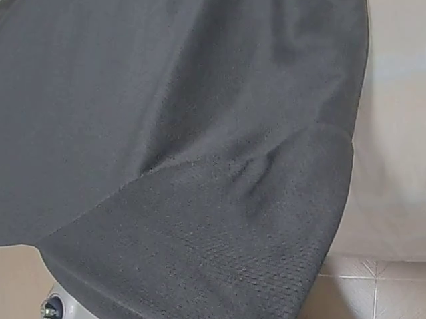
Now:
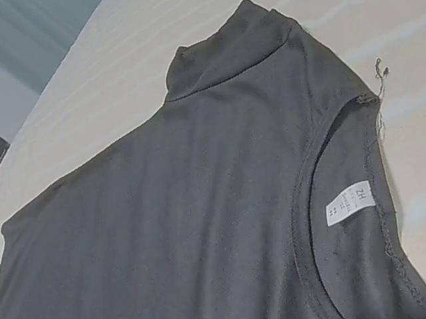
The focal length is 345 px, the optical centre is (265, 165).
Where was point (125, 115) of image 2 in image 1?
out of view
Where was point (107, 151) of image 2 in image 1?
out of view
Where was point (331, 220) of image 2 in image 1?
out of view
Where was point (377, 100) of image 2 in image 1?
out of view
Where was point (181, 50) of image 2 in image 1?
out of view
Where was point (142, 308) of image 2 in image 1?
[107, 14]
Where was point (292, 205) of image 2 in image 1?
out of view
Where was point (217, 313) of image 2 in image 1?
out of view
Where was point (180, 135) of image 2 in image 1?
out of view
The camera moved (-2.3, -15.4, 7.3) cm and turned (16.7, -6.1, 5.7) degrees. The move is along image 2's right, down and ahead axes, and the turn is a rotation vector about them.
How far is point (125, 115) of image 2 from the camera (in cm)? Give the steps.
In image 1: out of view, so can't triangulate
Depth ≈ 48.4 cm
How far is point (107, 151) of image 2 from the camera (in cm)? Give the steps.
In image 1: out of view, so can't triangulate
Depth ≈ 44.5 cm
